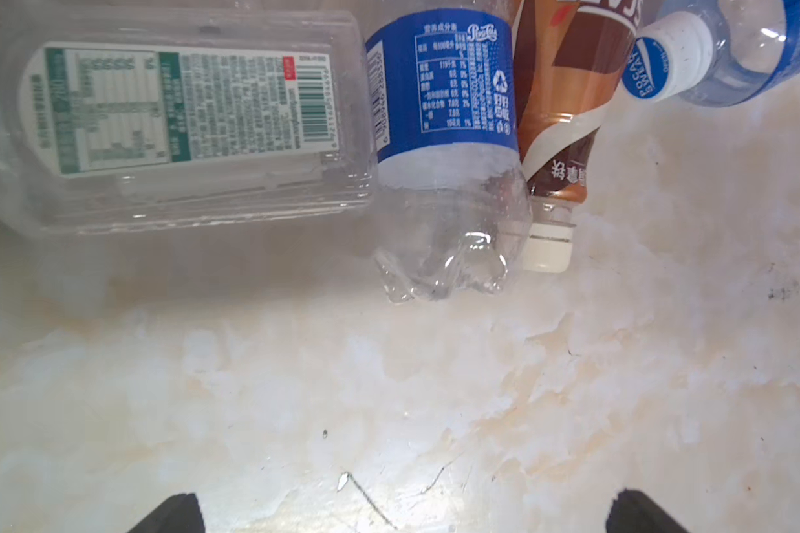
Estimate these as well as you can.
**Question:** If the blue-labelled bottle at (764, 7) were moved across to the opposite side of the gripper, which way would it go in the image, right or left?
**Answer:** left

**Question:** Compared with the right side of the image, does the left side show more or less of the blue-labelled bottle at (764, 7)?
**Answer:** less

